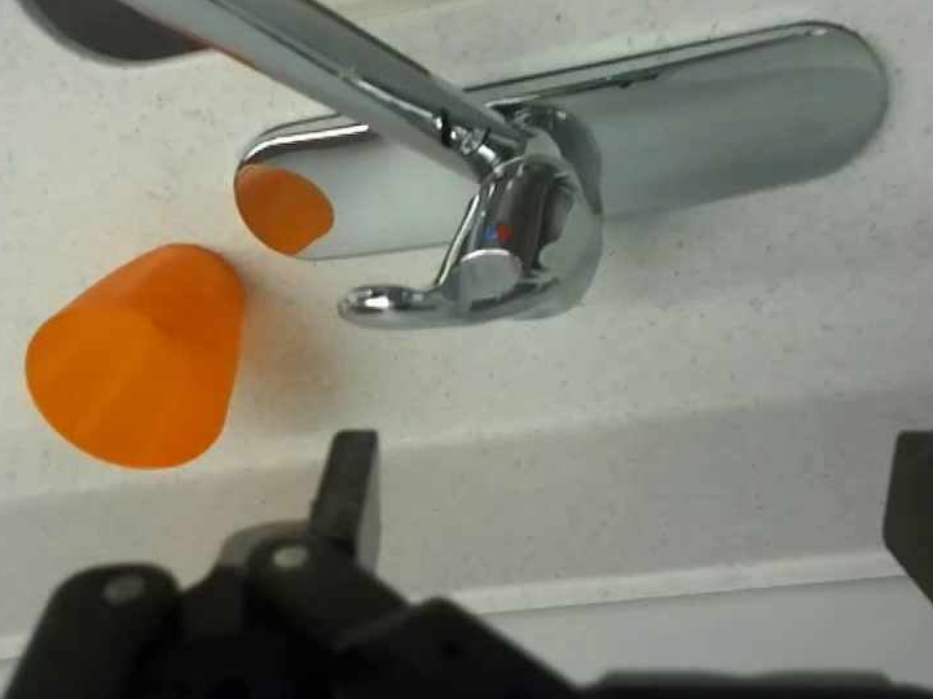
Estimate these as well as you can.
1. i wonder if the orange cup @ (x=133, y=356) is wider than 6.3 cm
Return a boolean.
True
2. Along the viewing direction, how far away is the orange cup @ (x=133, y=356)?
41.3 cm
